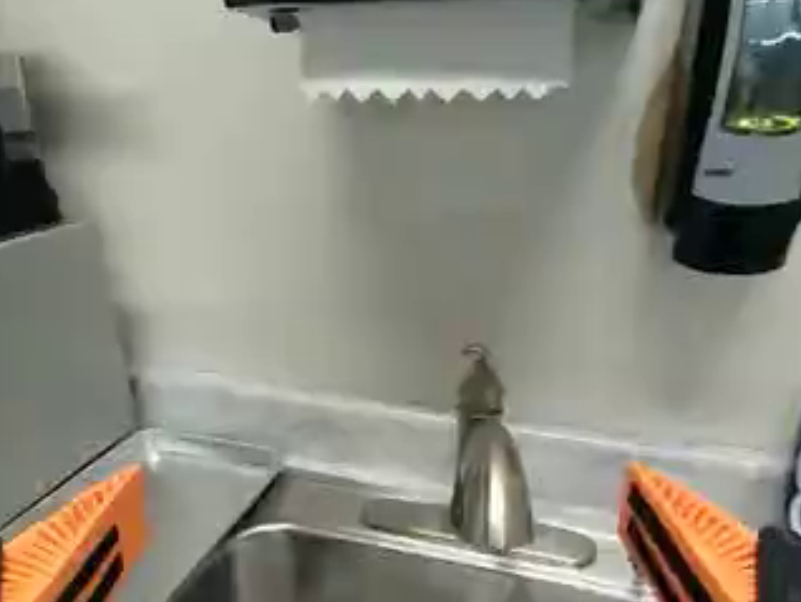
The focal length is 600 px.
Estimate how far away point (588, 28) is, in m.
0.558
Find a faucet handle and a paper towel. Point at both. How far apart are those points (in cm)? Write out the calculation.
Faucet handle: at (482, 396), depth: about 60.8 cm
Paper towel: at (502, 44), depth: about 41.1 cm
Gap across the image: about 25.9 cm
Depth gap = 60.8 - 41.1 = 19.7 cm
Straight-line distance = sqrt(gap across the image^2 + depth gap^2) = sqrt(25.9^2 + 19.7^2) = 32.5 cm
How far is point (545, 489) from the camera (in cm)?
71.9
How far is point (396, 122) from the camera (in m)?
0.648
